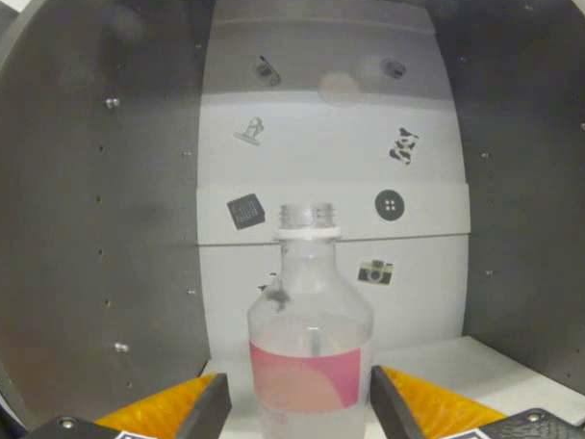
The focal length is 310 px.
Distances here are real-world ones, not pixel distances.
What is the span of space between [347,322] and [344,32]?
0.486 meters

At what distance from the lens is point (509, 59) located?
24.9 cm

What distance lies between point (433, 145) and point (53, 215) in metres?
0.444

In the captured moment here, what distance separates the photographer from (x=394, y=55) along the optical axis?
407 mm

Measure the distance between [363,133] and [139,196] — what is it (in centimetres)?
30.5

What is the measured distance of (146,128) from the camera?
0.212 m

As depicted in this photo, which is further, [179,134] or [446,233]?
[446,233]

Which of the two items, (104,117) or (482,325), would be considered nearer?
(104,117)

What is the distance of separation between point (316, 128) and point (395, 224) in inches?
7.11

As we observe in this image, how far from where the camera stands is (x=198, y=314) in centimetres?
34.5

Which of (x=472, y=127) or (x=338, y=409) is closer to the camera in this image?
(x=338, y=409)

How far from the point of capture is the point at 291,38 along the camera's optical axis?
0.399 metres

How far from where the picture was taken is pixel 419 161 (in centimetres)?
39.9

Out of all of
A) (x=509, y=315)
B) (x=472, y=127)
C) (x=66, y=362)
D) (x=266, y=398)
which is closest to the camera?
(x=66, y=362)

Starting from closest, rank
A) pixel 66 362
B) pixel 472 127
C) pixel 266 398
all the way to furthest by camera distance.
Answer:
1. pixel 66 362
2. pixel 266 398
3. pixel 472 127

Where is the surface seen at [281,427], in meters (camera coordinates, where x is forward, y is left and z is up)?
(0.123, 0.006, -0.121)

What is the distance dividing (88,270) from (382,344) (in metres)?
0.381

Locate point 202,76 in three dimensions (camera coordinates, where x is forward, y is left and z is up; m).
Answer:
(0.383, 0.129, 0.232)

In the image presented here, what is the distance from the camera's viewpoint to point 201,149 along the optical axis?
0.384m

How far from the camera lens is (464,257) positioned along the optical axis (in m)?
0.397

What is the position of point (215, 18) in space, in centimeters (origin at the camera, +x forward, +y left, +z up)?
(39.2, 12.9, 37.4)

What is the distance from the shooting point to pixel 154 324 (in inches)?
8.37

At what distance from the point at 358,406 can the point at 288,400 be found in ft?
0.122
